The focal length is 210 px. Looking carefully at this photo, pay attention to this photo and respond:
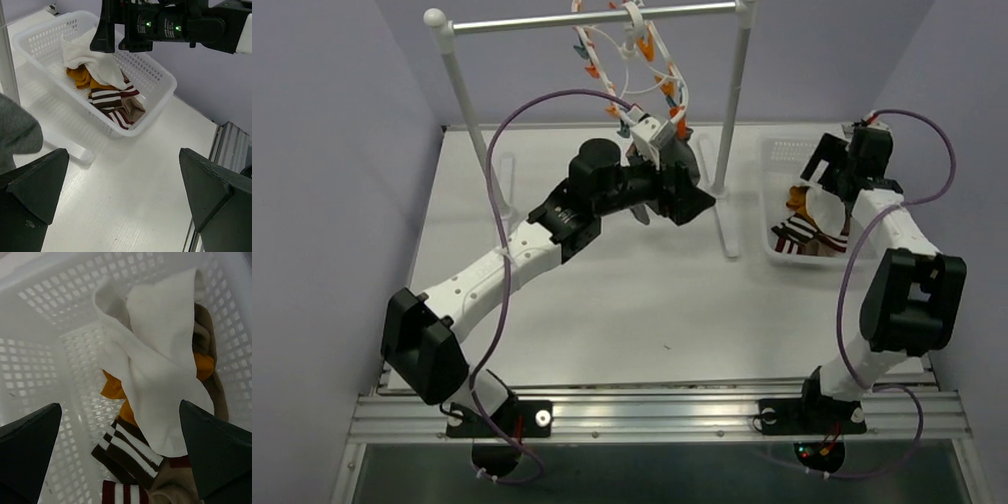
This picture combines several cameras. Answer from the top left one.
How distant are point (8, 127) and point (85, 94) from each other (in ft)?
1.261

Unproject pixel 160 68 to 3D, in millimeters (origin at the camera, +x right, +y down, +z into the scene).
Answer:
(97, -157, 568)

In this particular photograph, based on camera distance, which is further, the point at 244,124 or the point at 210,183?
the point at 244,124

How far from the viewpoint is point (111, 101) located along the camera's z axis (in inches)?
21.23

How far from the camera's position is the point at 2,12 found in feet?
0.798

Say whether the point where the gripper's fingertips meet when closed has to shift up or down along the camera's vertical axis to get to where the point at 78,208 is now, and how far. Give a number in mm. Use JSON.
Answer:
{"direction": "down", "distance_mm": 147}

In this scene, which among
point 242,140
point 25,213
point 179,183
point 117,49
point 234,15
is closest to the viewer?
point 25,213

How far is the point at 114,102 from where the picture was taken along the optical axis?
538 mm

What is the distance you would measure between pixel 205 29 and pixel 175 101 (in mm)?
399

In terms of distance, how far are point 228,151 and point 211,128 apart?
9.1cm

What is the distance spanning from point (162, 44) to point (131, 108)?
254mm

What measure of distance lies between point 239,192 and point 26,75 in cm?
57.0

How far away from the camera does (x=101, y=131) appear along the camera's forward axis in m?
0.519

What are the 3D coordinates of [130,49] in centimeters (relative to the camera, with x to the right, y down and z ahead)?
(0.8, -14.9, 40.0)

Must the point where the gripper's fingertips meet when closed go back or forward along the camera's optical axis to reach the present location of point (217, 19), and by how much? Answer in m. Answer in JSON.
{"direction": "forward", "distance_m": 0.122}

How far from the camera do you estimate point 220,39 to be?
0.283 m

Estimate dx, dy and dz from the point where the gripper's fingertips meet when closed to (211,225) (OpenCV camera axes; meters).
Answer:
(0.041, 0.026, -0.059)

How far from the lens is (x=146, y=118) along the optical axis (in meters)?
0.458

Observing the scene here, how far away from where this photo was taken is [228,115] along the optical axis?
694mm

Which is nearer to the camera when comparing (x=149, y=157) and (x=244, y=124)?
(x=149, y=157)

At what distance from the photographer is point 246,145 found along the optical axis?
678 millimetres

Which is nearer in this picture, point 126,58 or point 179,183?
point 179,183

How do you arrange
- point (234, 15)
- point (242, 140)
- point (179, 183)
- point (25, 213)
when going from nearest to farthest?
1. point (25, 213)
2. point (234, 15)
3. point (179, 183)
4. point (242, 140)

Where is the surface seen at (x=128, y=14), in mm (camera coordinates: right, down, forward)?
(5, -195, 360)

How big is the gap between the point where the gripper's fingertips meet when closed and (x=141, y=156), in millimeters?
380

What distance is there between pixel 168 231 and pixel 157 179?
11.8 centimetres

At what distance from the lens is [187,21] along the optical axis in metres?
0.298
